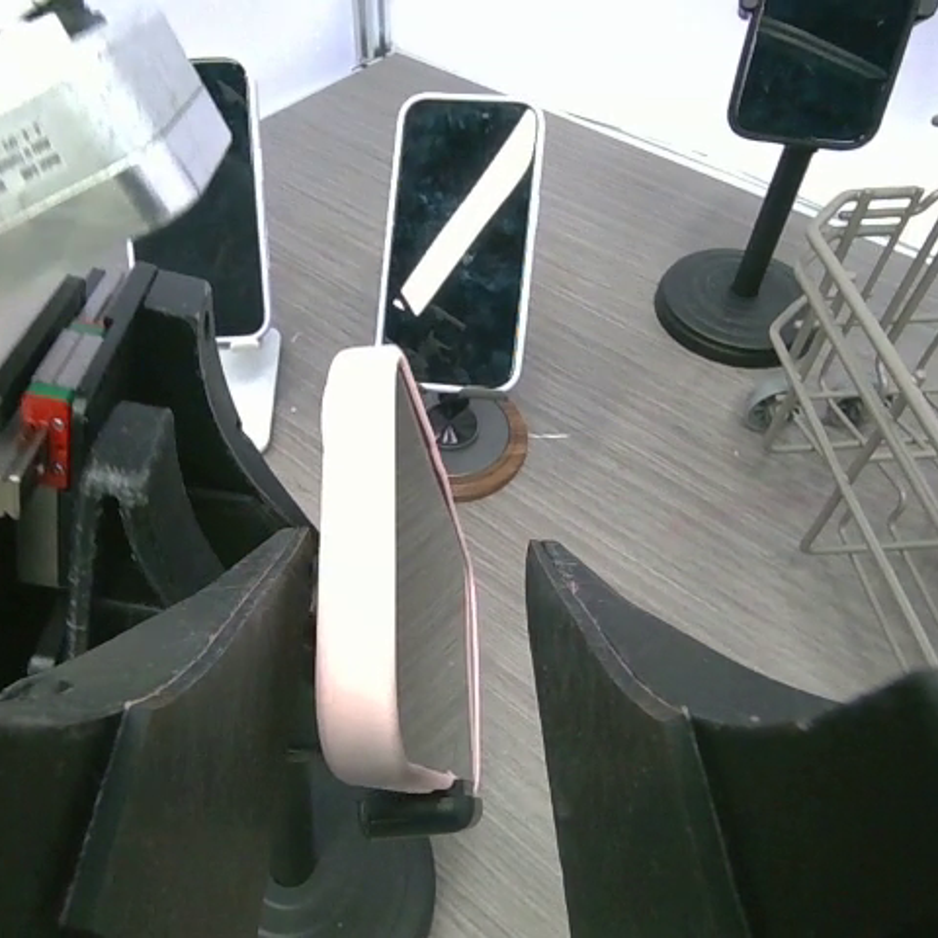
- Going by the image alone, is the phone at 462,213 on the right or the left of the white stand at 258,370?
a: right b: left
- a: right
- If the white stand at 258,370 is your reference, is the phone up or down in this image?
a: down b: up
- b: up
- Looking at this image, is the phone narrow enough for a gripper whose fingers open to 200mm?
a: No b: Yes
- b: Yes
